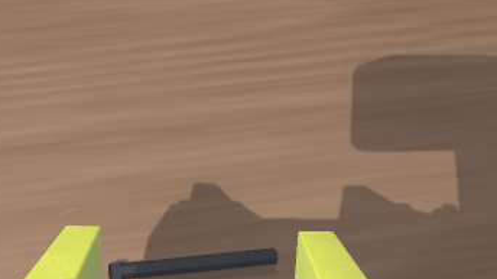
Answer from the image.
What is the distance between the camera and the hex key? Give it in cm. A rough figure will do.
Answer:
Along the camera's viewing axis, the hex key is 19 centimeters out.
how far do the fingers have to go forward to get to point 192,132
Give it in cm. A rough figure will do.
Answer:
Counting only the direction the gripper points, point 192,132 is ahead of the jaw tips by 11 centimeters.
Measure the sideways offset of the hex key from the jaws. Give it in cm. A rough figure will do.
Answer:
The off-center distance of the hex key from the gripper centerline is 1 centimeter to the left.
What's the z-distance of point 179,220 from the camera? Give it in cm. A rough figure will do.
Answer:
Point 179,220 is at a depth of 21 centimeters.
